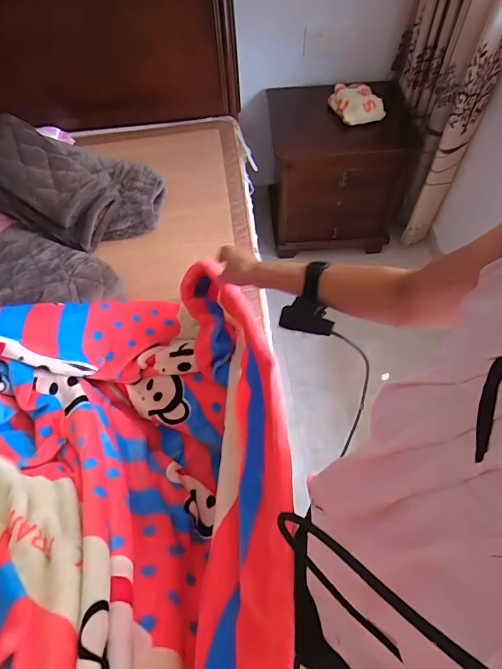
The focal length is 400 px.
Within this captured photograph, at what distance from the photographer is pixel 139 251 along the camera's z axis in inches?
44.60

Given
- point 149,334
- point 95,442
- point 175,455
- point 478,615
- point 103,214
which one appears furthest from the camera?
point 103,214

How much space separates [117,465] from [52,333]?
0.962ft

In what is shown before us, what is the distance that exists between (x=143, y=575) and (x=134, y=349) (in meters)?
0.431

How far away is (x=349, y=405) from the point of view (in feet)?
4.105

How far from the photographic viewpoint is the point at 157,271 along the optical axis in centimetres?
111.1

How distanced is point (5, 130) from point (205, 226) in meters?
0.587

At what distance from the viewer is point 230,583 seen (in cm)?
45.5

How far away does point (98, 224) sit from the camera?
1125 mm

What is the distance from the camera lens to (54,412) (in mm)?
698

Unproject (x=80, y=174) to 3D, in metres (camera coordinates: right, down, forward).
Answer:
(-0.458, -0.431, 1.091)

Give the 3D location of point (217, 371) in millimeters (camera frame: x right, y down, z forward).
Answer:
(-67, 75, 814)

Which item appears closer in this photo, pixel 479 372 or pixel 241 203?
pixel 479 372

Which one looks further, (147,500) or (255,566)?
(147,500)

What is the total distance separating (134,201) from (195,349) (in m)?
0.519

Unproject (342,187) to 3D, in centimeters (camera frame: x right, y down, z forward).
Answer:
(31.7, -50.9, 140.3)

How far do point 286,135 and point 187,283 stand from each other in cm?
72.4

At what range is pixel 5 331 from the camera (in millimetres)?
695

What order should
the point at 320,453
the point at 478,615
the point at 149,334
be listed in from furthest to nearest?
1. the point at 320,453
2. the point at 149,334
3. the point at 478,615

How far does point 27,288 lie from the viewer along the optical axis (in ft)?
3.039

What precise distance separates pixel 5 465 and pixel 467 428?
1.868 ft

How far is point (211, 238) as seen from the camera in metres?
1.124
